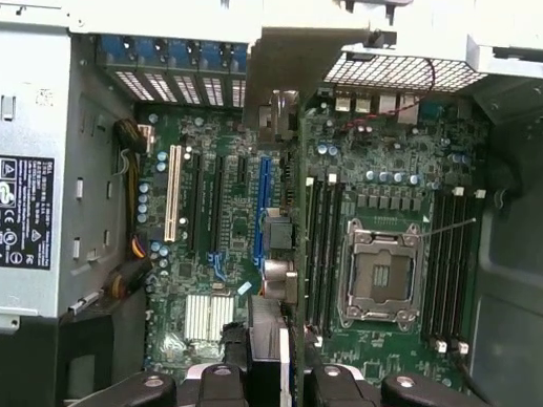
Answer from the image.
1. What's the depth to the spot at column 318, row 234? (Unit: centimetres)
38.6 centimetres.
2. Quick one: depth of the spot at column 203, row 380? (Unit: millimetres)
102 millimetres.
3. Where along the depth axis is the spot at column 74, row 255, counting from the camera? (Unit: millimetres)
252 millimetres.
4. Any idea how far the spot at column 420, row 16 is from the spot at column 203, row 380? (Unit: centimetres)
41.8 centimetres.
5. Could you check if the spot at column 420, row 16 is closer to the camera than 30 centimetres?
No.
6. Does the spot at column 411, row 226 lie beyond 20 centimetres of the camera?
Yes.
